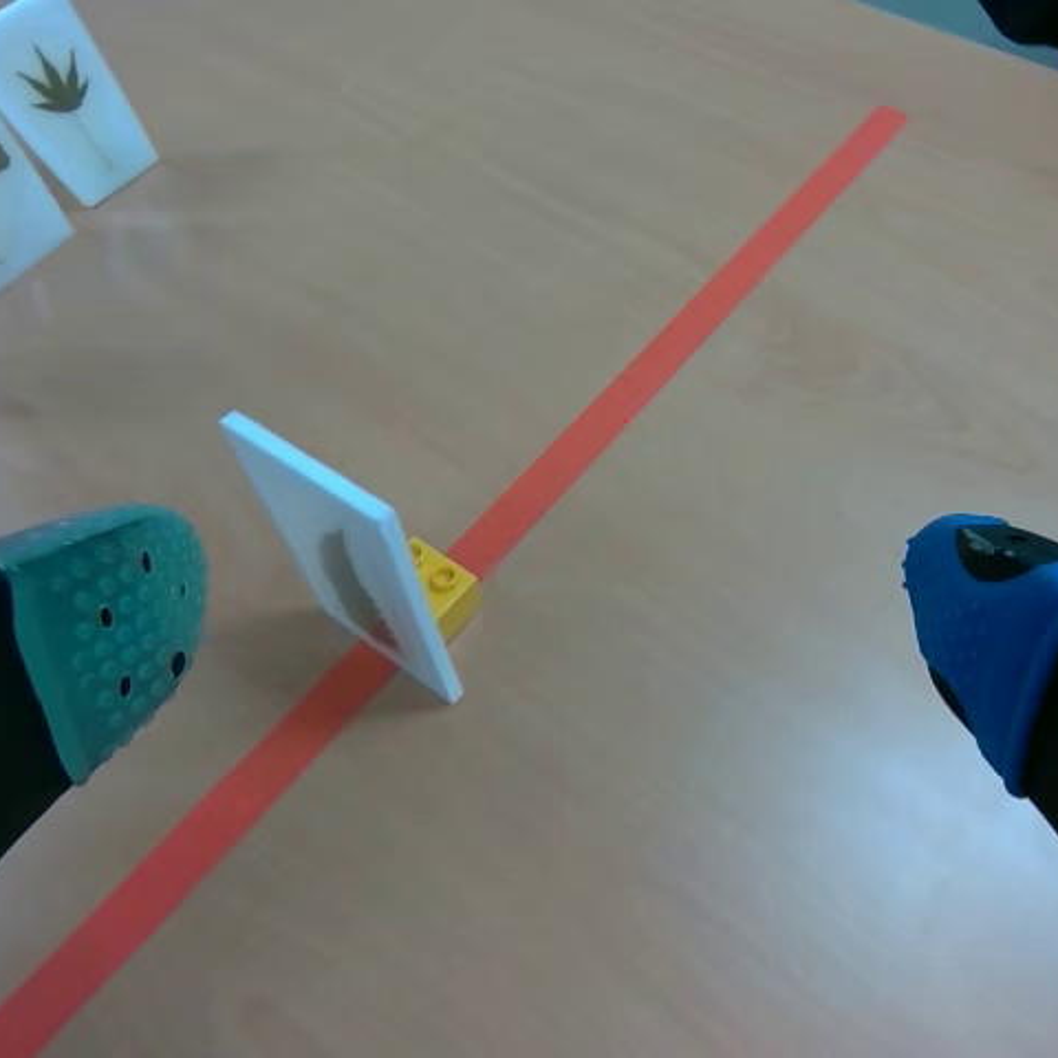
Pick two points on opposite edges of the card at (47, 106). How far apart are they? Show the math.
True size ~ 5.4 cm
Edge pixels: (15, 128), (107, 67)
Apparent size = sqrt((107 - 15)**2 + (128 - 67)**2) = 110 px
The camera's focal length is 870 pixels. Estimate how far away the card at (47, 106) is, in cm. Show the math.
Distance from the camera = focal length * true size / apparent size = 870 * 5.4 / 110 = 42.7 cm
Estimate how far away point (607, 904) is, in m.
0.275
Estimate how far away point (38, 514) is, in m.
0.348
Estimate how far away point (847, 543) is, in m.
0.344
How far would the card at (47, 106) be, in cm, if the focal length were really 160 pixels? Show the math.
Distance from the camera = focal length * true size / apparent size = 160 * 5.4 / 110 = 7.9 cm
